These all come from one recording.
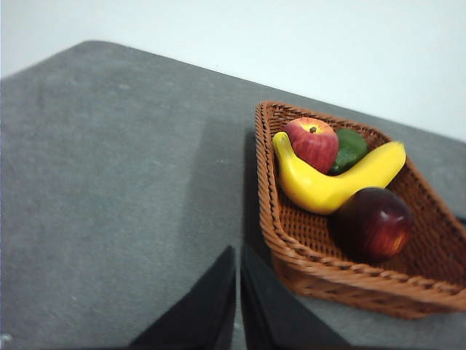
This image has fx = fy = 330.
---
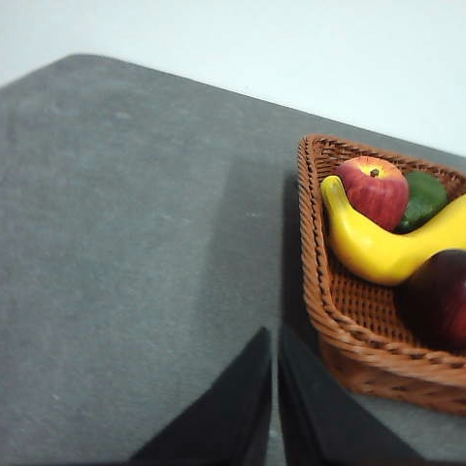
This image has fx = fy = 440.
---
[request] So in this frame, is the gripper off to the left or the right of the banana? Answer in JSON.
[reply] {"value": "left"}
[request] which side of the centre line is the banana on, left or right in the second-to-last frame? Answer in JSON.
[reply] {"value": "right"}
